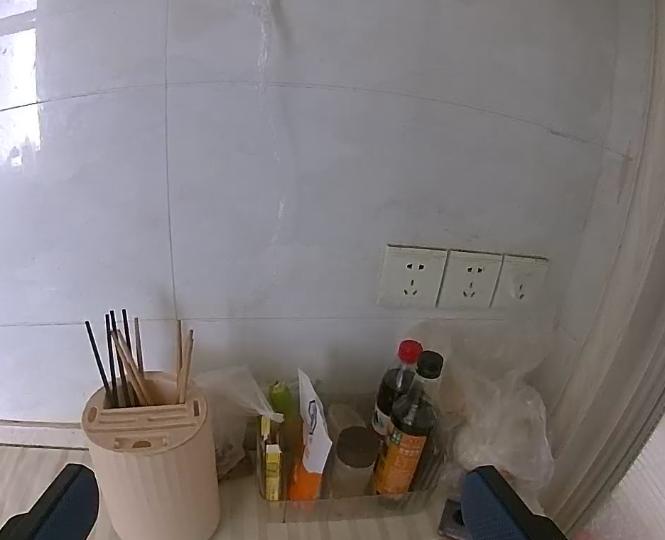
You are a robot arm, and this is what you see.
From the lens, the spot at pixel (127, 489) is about 357 mm away.
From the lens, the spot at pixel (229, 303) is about 511 mm away.
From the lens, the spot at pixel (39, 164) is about 394 mm away.
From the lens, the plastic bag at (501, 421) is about 508 mm away.
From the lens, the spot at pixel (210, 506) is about 432 mm away.
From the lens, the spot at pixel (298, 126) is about 443 mm away.
